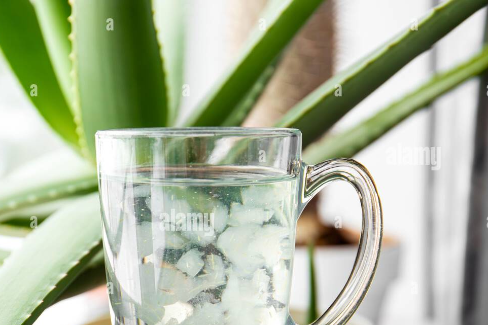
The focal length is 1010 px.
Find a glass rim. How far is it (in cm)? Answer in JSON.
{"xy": [200, 132], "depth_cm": 36.9}
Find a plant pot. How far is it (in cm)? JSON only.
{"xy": [340, 274], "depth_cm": 88.6}
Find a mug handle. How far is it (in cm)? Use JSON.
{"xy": [360, 265], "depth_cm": 39.8}
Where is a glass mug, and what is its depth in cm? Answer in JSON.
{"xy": [214, 267], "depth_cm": 37.0}
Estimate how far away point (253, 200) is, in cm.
37.4
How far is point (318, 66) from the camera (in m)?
0.995
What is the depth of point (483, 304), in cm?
81.1
